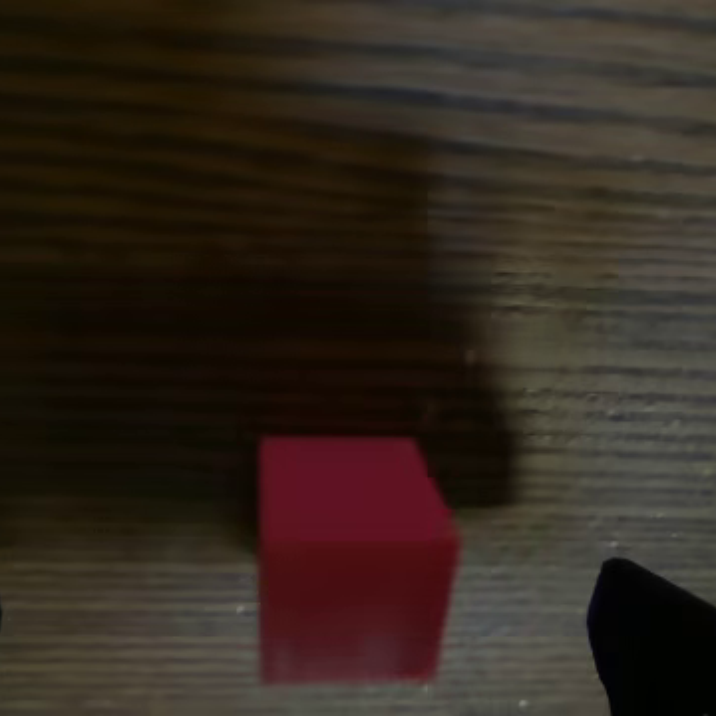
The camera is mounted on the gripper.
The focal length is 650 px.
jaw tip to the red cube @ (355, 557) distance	19 mm
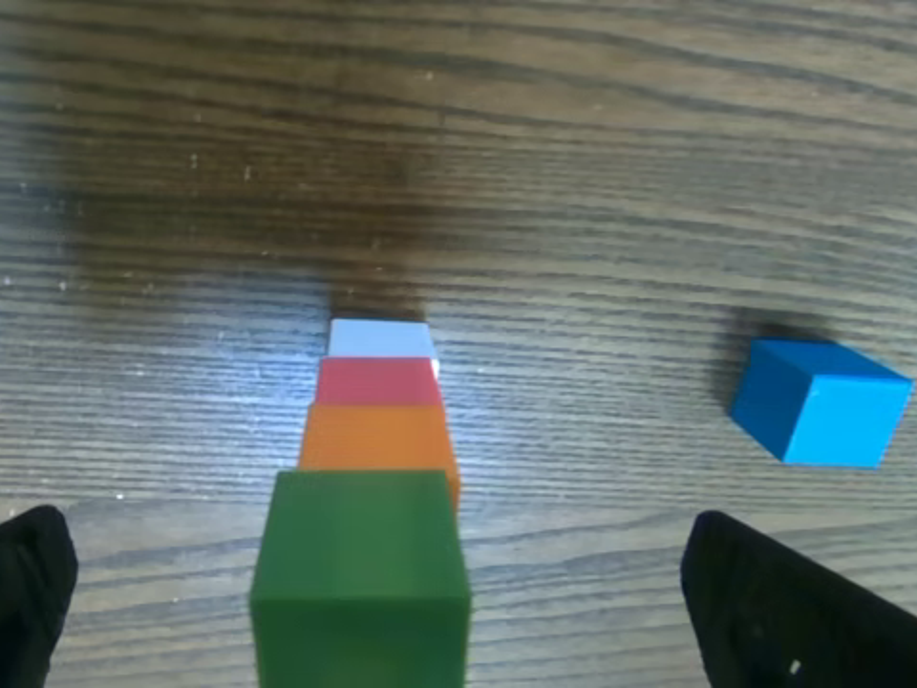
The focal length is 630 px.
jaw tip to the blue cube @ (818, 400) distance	122 mm
